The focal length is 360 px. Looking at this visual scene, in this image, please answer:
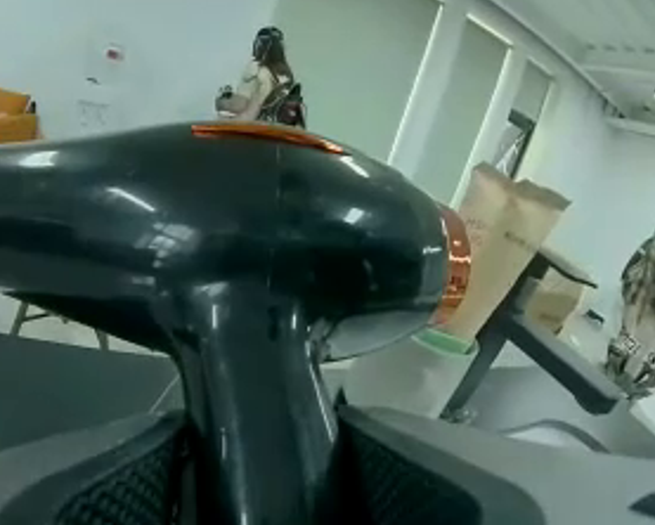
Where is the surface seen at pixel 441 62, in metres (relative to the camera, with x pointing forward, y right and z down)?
(3.174, 1.147, -1.883)

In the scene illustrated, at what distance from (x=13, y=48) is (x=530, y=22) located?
448.2cm

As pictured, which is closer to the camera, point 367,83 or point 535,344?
point 535,344

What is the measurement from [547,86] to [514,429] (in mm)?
4725

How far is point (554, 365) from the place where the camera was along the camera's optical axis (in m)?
0.250

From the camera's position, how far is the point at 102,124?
1.968 meters

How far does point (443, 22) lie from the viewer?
3014mm

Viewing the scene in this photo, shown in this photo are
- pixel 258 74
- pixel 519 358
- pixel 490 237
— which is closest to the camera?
pixel 490 237

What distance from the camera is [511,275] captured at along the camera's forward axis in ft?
0.814

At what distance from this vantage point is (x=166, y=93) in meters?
2.311

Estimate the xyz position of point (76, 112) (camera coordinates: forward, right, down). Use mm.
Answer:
(1855, -1609, -996)

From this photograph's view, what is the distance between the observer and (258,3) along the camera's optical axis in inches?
91.30

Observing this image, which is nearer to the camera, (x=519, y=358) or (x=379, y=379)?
(x=379, y=379)

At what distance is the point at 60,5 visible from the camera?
169.0cm

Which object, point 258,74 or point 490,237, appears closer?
point 490,237

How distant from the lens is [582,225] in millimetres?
4604

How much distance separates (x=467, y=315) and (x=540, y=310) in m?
3.007

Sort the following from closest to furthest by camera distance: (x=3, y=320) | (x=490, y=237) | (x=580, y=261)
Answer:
(x=490, y=237) < (x=3, y=320) < (x=580, y=261)

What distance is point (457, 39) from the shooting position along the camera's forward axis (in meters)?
3.108

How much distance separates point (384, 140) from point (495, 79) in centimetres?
149.1

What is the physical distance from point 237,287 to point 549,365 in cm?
26.0

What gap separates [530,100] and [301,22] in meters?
2.799

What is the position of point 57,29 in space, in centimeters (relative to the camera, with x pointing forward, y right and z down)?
(175.6, -181.9, -165.7)
